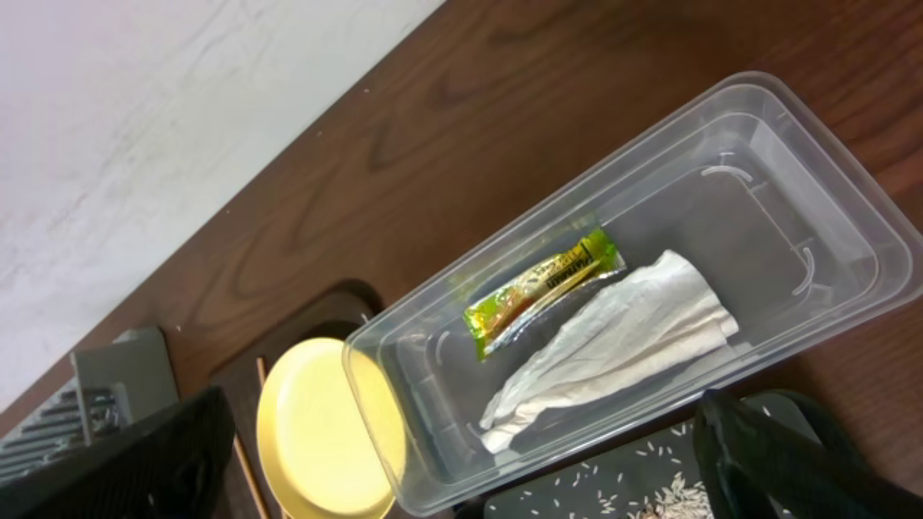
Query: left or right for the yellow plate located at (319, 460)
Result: I'd say left.
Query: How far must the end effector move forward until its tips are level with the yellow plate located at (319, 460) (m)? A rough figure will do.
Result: 0.27 meters more.
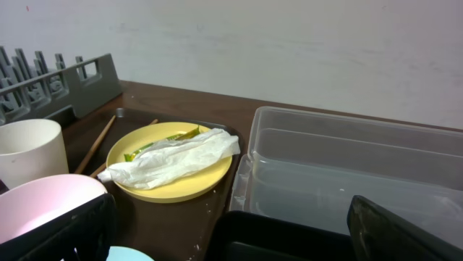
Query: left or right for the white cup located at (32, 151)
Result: I'd say left.
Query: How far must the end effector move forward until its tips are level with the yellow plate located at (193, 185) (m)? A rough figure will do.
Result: 0.19 meters more.
